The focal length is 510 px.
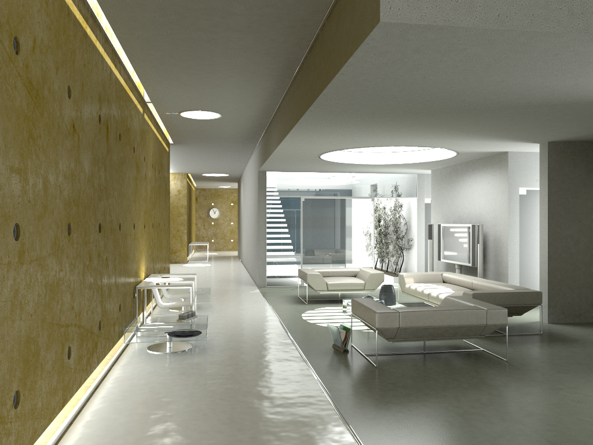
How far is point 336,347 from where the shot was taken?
20.0 ft

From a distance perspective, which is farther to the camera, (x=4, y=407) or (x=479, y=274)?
(x=479, y=274)

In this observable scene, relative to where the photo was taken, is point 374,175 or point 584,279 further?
point 374,175

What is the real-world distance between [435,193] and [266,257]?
4.12 meters

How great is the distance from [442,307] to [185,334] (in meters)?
2.96

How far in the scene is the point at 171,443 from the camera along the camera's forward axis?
3489 millimetres

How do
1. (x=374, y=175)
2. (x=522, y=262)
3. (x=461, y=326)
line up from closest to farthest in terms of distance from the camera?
(x=461, y=326)
(x=522, y=262)
(x=374, y=175)

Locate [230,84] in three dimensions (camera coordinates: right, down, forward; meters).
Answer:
(-0.86, -1.80, 6.69)

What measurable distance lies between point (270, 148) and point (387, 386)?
5.47 m

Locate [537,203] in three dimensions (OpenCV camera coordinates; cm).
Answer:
(419, -34, 893)

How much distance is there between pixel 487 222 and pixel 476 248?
1.70 feet

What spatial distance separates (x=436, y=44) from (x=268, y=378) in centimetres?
332

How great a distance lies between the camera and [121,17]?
14.8 feet

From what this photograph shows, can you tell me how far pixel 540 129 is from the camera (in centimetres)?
663

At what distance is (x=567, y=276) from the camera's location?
302 inches

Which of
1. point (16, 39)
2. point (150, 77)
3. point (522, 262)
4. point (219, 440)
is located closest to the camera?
point (16, 39)

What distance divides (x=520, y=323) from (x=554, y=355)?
1.87 metres

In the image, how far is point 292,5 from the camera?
4261 millimetres

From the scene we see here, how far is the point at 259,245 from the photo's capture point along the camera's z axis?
1199cm

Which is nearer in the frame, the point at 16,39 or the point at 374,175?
the point at 16,39

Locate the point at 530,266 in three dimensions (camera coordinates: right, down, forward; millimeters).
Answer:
(4063, 758, 8908)

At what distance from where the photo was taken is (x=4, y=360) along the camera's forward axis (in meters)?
2.60

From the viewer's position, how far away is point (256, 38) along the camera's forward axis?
503 centimetres
